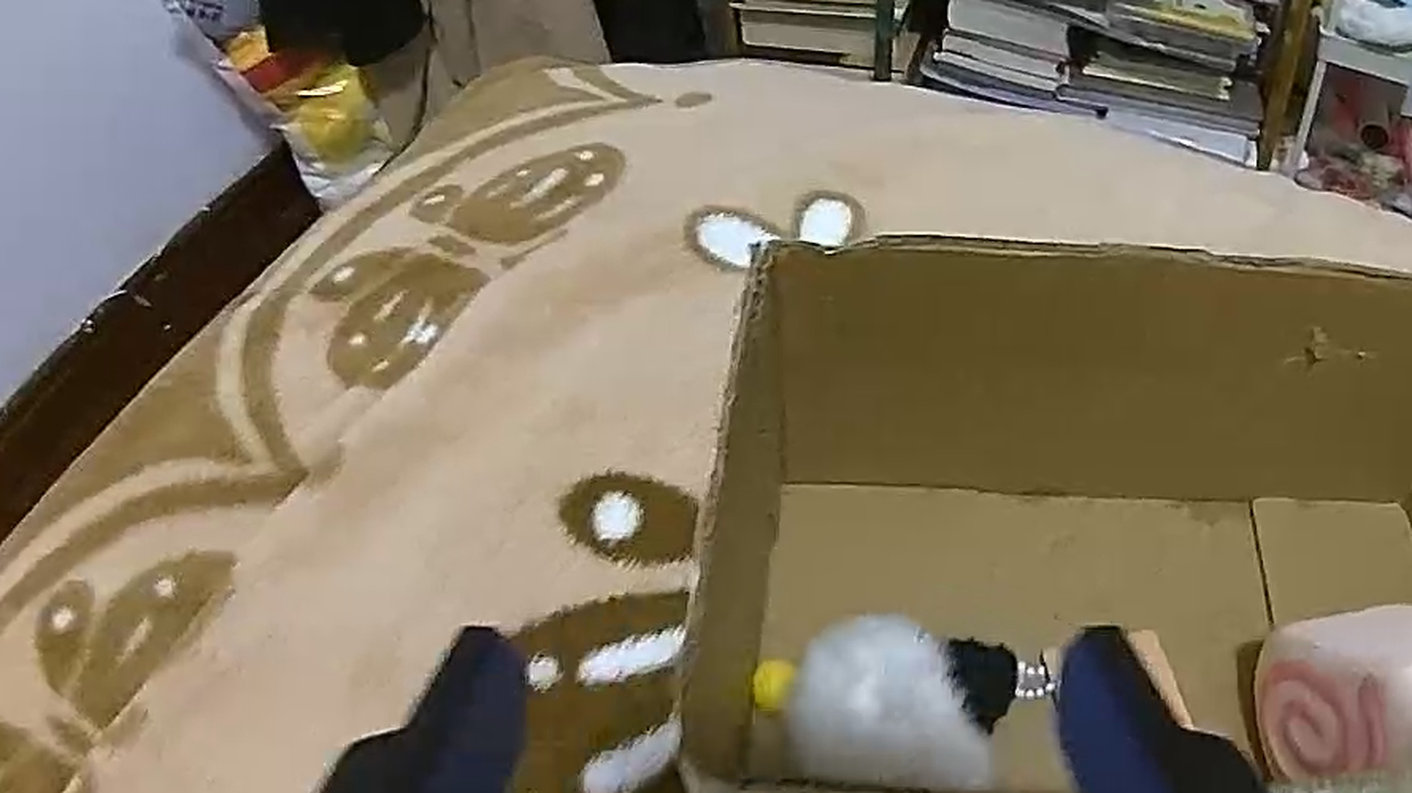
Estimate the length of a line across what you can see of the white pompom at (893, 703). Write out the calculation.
Real size ≈ 4.6 cm
Endpoints: (786, 703), (965, 703)
Size in the image = 965 - 786 = 179 px
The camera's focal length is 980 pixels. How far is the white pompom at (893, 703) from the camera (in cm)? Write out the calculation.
Distance from the camera = focal length · real size / size in the image = 980 · 4.6 / 179 = 25.2 cm
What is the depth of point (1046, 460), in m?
0.313
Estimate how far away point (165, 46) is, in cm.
95.8
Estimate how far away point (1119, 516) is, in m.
0.323
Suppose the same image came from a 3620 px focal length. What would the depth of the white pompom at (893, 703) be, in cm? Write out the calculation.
Distance from the camera = focal length · real size / size in the image = 3620 · 4.6 / 179 = 93.0 cm
